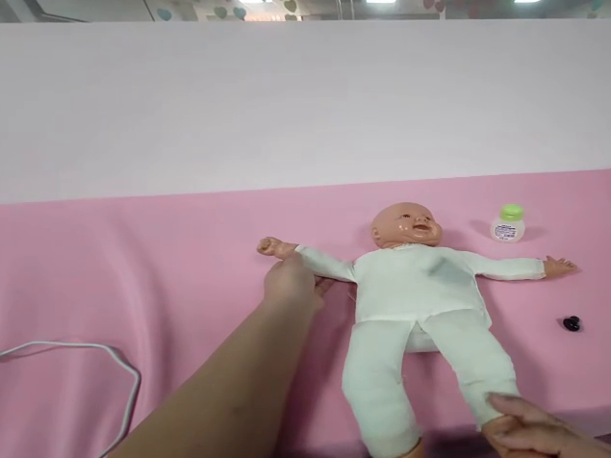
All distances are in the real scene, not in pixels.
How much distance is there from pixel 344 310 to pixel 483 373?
232mm

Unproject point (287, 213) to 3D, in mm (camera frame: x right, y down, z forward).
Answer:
(-37, -49, 801)

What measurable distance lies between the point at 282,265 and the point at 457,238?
1.109ft

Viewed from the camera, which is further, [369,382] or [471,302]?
[471,302]

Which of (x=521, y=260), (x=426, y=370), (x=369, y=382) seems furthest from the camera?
(x=521, y=260)

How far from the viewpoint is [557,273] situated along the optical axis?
0.381m

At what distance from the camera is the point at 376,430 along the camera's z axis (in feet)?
0.834

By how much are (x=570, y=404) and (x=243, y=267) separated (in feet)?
1.784

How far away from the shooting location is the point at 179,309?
1.766ft

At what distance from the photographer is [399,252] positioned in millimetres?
445

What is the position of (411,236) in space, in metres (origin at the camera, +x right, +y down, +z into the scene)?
(0.159, 0.016, 0.446)

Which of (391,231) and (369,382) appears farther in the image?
(391,231)

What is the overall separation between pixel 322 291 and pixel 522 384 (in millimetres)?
306

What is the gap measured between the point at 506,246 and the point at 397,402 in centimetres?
39.8

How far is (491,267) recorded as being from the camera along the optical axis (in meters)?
0.399

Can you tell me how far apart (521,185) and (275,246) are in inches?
27.29

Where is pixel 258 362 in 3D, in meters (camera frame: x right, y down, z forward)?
(-0.041, 0.172, 0.326)

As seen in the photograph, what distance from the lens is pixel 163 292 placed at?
23.11 inches

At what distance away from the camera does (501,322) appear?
0.350 m

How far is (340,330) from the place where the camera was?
0.421 m

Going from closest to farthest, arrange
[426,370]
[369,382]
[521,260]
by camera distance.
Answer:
[369,382] < [426,370] < [521,260]

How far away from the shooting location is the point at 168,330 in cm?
49.8

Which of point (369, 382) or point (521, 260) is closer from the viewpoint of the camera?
point (369, 382)
